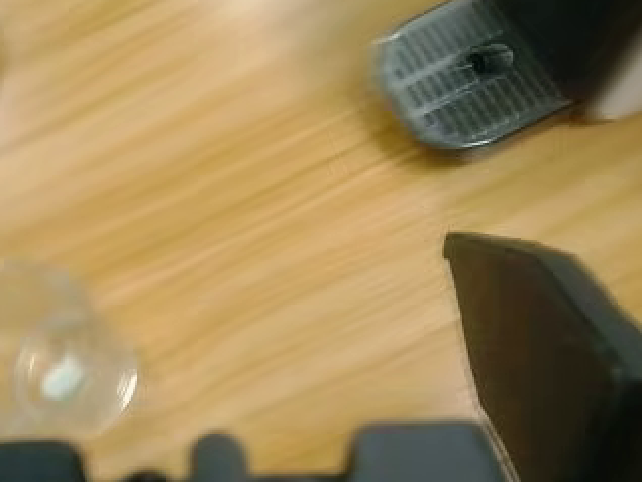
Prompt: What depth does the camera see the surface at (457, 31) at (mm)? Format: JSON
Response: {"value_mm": 351}

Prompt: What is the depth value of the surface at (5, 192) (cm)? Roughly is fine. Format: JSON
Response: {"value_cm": 33}

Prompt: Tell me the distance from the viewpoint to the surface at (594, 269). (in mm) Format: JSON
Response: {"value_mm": 334}

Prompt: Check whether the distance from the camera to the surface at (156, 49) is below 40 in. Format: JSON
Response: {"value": true}

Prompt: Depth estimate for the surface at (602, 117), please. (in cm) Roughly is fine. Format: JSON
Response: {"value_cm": 35}

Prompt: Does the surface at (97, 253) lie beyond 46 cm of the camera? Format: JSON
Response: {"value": false}

